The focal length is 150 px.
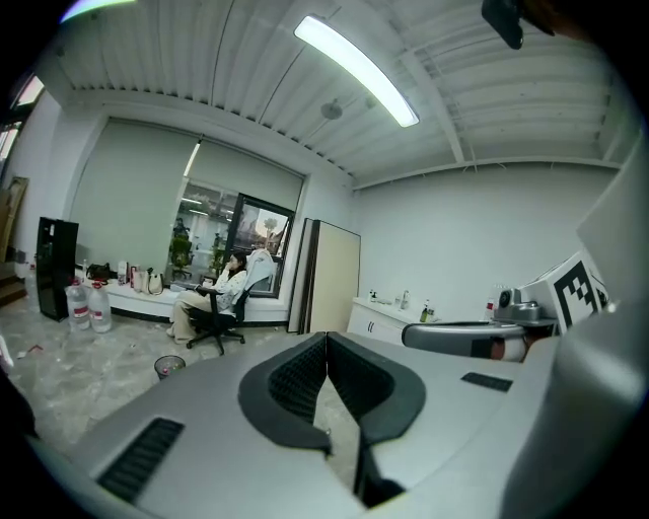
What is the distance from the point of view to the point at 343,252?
2.523 m

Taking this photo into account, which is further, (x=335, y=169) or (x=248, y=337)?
(x=335, y=169)

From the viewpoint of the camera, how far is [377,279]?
2.379 metres

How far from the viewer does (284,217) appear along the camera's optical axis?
2548 mm

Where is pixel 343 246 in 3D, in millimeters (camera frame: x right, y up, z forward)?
(321, 209, 2536)

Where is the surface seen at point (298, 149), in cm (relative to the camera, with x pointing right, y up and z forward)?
(-40.5, 175.6, 211.9)

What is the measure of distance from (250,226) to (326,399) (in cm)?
244.8

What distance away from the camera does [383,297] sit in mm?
2237

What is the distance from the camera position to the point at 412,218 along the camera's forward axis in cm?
205.6

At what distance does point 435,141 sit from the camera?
1.391 m

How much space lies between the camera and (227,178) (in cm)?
187.2

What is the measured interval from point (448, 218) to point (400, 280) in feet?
3.556

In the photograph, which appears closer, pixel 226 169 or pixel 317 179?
pixel 226 169

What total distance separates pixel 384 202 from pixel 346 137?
4.019ft

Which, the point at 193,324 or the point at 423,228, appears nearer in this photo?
the point at 193,324

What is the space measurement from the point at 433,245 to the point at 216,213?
307.2 centimetres

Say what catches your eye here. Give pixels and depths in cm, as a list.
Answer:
- seated person (229, 286): 137.5 cm

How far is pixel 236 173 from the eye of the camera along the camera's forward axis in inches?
75.92
